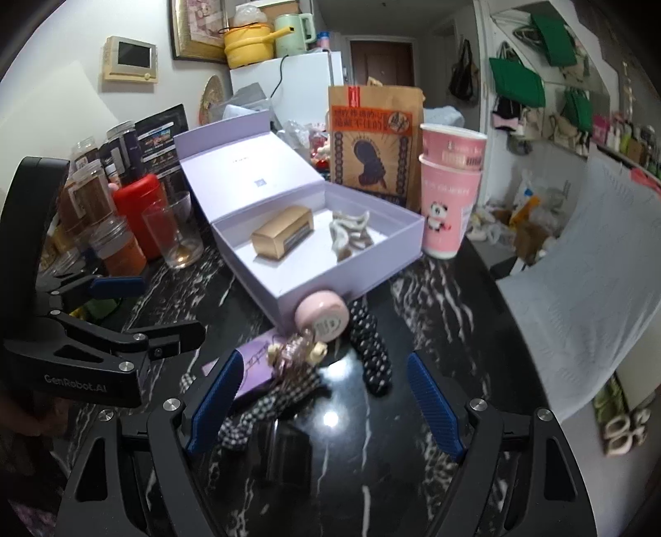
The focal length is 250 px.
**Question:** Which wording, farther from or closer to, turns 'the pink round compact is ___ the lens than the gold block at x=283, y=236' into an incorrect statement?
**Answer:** farther from

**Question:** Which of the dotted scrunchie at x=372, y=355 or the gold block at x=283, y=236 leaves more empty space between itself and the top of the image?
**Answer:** the dotted scrunchie

